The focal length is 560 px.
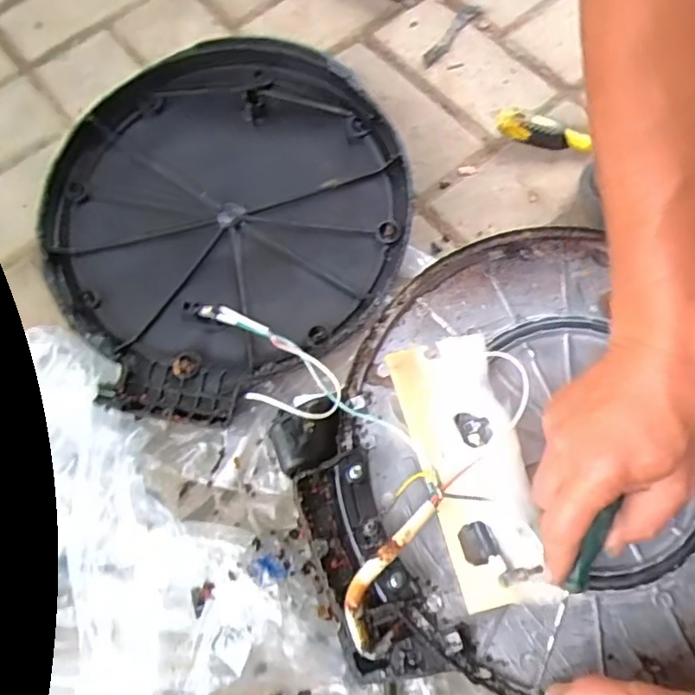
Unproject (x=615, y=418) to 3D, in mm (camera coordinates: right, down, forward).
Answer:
(138, 37, 291)

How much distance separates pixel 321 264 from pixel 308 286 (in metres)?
0.02

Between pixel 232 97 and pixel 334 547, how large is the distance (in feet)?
1.30

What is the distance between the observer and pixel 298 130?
0.51 meters

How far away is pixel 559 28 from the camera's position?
22.68 inches

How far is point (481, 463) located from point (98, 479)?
27.4cm

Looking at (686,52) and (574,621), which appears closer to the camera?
(686,52)

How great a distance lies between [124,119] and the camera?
1.683ft

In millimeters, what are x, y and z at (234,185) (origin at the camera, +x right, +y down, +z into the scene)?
(-101, -146, 508)

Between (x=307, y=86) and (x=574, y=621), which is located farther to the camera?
(x=307, y=86)

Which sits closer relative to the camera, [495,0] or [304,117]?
[304,117]

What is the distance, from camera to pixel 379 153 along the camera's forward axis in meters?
0.50

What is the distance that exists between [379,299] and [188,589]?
0.25 meters

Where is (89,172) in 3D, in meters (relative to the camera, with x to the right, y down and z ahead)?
(-0.231, -0.157, 0.506)

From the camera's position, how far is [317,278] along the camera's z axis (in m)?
0.48

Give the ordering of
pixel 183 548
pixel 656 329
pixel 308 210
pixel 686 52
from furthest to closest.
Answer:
pixel 308 210 > pixel 183 548 > pixel 656 329 > pixel 686 52

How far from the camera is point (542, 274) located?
424mm

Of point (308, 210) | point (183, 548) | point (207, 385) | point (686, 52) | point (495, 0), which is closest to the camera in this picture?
point (686, 52)

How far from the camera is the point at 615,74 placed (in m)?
0.27

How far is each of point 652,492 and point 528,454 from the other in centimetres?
10.0

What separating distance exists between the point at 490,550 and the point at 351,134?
0.37m

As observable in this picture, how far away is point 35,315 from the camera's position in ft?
1.61

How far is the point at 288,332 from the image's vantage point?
47.1cm
